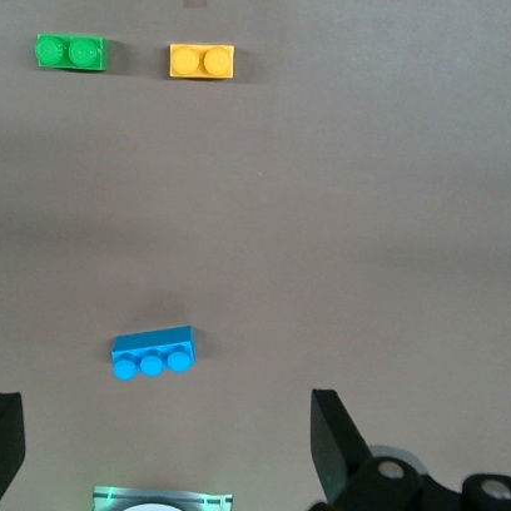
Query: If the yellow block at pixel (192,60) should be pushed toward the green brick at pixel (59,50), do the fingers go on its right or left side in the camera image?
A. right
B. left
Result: A
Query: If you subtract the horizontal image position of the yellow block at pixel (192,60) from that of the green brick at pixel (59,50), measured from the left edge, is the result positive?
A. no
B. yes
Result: A
